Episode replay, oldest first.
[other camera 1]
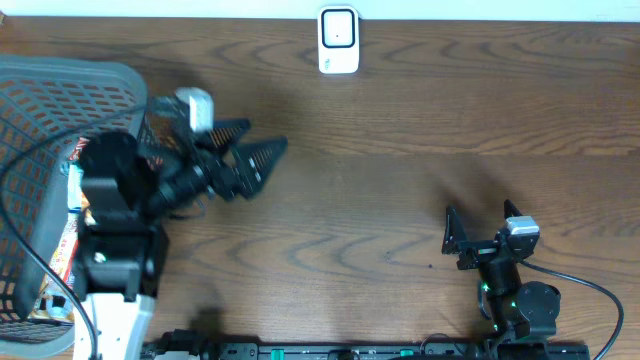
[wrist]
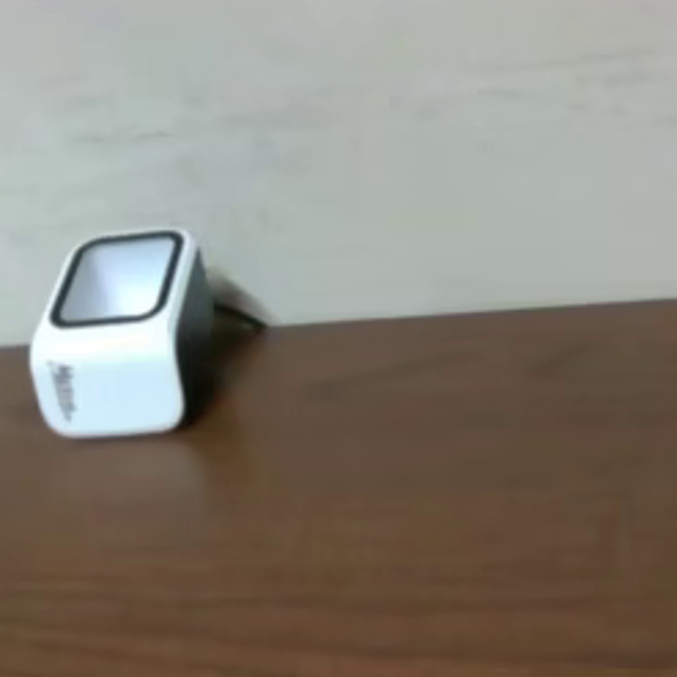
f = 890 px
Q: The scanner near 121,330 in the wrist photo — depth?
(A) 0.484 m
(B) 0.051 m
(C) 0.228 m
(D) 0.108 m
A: (A)
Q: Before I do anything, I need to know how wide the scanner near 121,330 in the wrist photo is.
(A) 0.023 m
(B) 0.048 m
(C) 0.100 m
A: (C)
